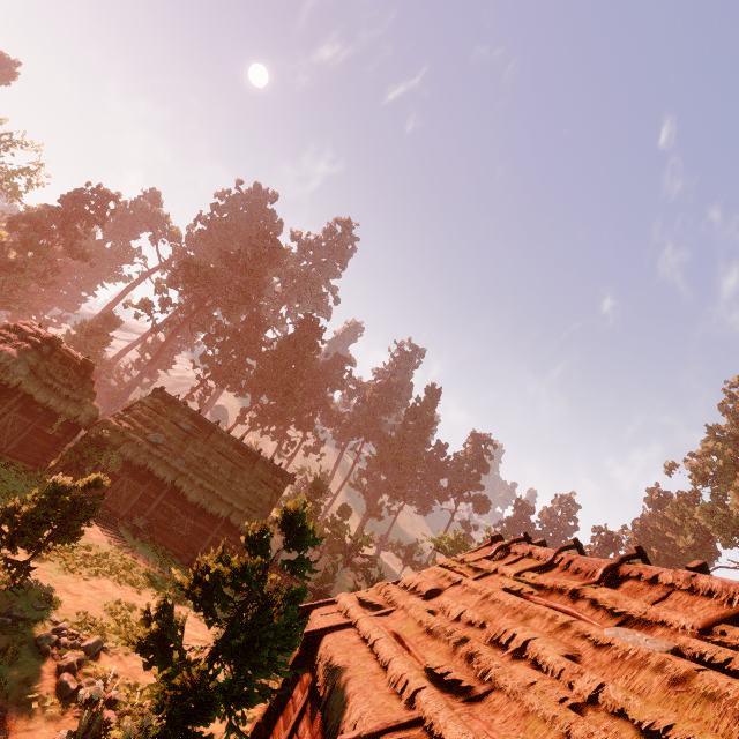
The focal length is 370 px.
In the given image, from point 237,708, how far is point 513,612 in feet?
16.5

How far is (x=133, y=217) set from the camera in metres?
75.8

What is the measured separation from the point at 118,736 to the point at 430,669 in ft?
26.0

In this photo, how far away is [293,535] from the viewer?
759 cm

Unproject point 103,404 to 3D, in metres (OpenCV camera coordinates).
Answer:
(-43.56, 5.76, 60.47)

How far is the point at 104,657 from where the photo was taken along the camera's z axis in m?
10.7

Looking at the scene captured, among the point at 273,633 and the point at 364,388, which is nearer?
the point at 273,633

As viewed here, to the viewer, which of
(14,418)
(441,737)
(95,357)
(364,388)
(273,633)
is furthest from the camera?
(364,388)

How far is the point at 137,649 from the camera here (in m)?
6.48

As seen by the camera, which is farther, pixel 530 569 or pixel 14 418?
pixel 14 418

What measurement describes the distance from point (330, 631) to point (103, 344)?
5390cm

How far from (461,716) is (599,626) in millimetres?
2910

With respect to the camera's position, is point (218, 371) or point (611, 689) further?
point (218, 371)

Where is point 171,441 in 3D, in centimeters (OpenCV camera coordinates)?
(-1368, 499, 2553)

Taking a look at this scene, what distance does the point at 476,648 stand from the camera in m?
5.81

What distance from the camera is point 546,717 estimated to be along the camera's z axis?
4211 mm

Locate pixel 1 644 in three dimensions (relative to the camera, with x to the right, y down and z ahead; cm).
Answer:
(-953, 713, 957)

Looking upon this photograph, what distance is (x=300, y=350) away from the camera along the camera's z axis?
5647 centimetres

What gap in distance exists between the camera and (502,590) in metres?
8.28

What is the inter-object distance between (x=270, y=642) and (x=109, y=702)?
6583 millimetres

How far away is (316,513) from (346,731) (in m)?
34.4

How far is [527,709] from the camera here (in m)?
4.48

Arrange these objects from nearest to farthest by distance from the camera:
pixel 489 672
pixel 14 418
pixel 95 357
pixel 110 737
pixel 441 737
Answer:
1. pixel 441 737
2. pixel 489 672
3. pixel 110 737
4. pixel 14 418
5. pixel 95 357
